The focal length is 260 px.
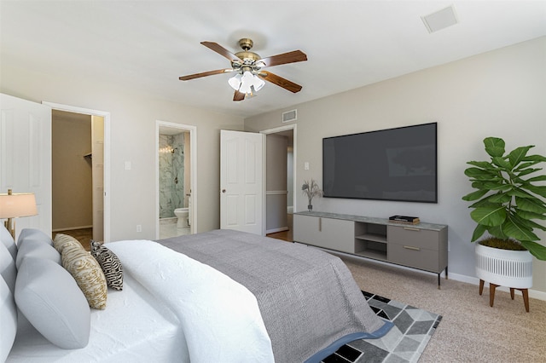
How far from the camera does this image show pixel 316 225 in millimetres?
3746

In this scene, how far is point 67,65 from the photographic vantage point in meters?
3.05

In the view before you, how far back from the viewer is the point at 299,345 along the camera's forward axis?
147 centimetres

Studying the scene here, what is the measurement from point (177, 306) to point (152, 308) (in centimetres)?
20

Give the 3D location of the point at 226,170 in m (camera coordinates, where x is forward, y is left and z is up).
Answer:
(4.84, 0.87, 0.20)

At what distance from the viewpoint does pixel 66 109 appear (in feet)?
11.3

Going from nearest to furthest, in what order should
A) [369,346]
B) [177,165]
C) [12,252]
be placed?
[12,252]
[369,346]
[177,165]

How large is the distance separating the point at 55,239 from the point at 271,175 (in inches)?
176

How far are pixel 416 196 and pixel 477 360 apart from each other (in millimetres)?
1873

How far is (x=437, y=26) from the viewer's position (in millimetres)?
2270

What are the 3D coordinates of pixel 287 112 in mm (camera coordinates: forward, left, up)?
(4723, -257, 1269)

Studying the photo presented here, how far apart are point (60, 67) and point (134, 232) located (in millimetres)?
2376

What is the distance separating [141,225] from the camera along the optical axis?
161 inches

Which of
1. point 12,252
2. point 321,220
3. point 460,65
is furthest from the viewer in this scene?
point 321,220

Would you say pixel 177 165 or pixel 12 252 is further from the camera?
pixel 177 165

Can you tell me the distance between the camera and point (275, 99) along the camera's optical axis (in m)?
4.30

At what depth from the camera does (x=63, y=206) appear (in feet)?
19.2

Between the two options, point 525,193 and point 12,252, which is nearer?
point 12,252

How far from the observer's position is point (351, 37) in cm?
245

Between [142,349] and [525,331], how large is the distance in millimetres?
2666

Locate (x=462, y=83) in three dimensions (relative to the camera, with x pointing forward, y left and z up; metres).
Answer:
(2.88, -2.11, 1.09)

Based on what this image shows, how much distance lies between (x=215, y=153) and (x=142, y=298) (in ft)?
12.8

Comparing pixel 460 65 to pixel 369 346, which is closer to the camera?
pixel 369 346
